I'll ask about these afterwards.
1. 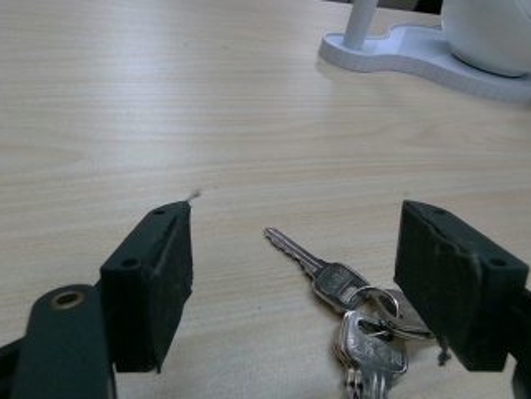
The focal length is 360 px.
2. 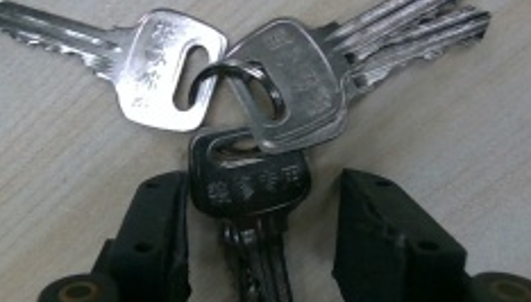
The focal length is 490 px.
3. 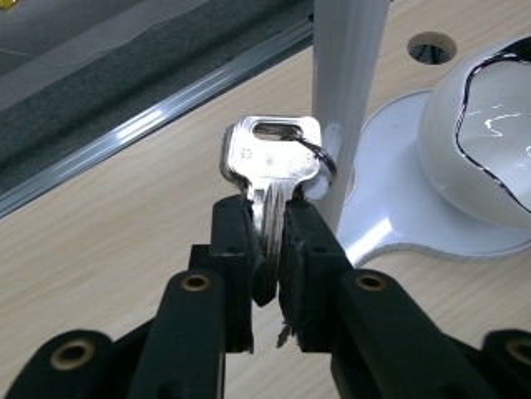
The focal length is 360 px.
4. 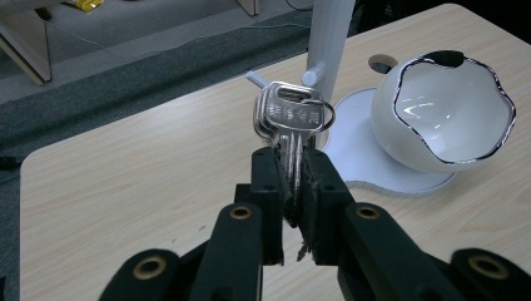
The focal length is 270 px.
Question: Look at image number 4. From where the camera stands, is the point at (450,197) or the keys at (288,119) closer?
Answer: keys at (288,119)

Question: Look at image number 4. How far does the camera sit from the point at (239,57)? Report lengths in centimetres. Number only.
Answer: 151.4

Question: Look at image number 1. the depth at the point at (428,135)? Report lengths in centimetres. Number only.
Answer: 27.4

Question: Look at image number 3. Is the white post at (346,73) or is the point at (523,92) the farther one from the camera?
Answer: point at (523,92)

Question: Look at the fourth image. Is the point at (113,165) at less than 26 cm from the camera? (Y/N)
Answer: N

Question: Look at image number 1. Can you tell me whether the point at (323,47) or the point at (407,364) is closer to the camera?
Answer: point at (407,364)

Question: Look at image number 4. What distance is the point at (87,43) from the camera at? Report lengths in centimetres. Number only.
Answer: 157.8

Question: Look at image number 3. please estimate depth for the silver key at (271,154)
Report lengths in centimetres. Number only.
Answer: 12.2

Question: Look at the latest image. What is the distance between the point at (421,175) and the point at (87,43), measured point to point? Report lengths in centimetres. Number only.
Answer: 187.2

